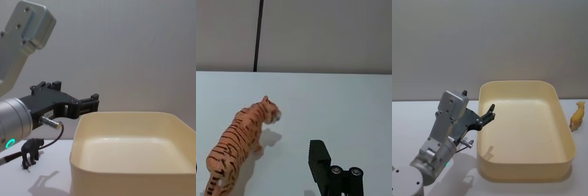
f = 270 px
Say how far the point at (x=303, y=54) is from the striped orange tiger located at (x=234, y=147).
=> The distance is about 206mm.
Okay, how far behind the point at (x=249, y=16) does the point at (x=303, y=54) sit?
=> Around 50mm deeper.
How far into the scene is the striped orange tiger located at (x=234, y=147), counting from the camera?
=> Close to 186mm.
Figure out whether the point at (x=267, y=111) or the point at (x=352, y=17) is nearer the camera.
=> Should be the point at (x=267, y=111).
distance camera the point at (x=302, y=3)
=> Maybe 319mm.
